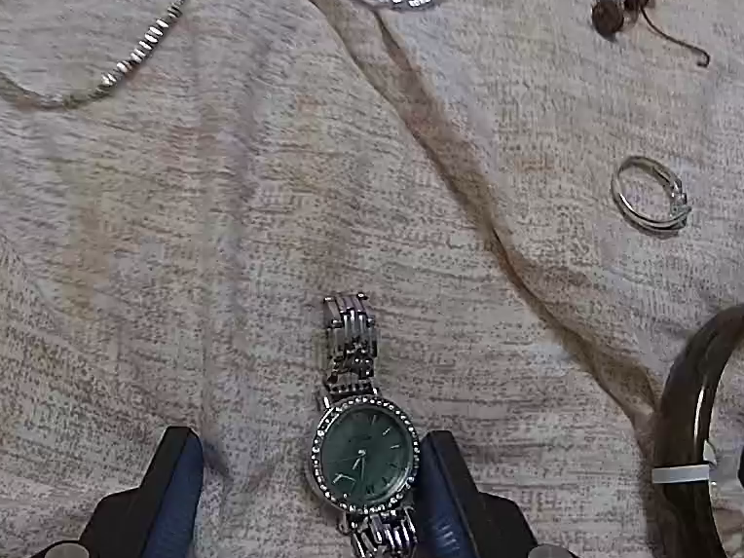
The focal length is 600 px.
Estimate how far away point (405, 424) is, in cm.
9.9
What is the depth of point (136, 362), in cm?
9.9
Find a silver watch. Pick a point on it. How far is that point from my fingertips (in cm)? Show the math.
Where the fingertips would meet: at (307, 448), depth ≈ 13.1 cm
Silver watch: at (363, 465), depth ≈ 9.6 cm
Forward = object depth - fingertip depth = 9.6 - 13.1 = -3.5 cm
Right of the fingertips ≈ 0.9 cm
Down from the fingertips ≈ -0.6 cm
Straight-line distance = √(forward² + right² + down²) = √((-3.5)² + 0.9² + (-0.6)²) = 3.7 cm
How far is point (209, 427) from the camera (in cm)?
9.7
